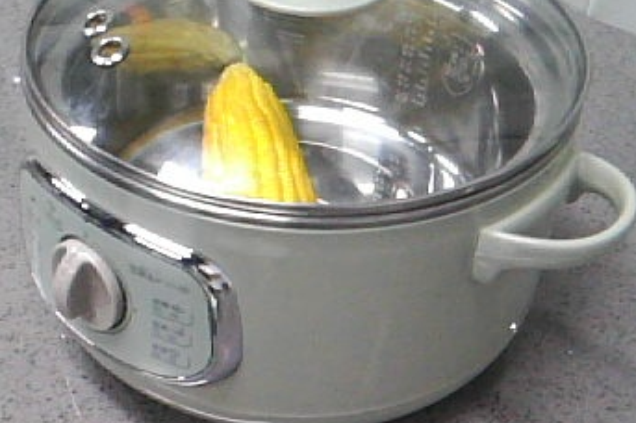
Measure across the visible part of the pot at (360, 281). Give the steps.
True size ≈ 23.6 cm
Edge pixels: (27, 240), (582, 91)
Size in pixels = √((582 − 27)² + (240 − 91)²) = 575 px
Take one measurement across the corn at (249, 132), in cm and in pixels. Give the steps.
True size ≈ 4.3 cm
Edge pixels: (204, 132), (293, 132)
Size in pixels = 293 − 204 = 89 px
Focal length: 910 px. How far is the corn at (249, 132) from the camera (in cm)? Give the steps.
Distance = focal length × true size / size in pixels = 910 × 4.3 / 89 = 44.0 cm
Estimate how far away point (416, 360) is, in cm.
37.1
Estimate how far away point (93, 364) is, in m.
0.448
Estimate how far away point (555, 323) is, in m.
0.477
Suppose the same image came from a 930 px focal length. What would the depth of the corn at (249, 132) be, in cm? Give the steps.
Distance = focal length × true size / size in pixels = 930 × 4.3 / 89 = 44.9 cm
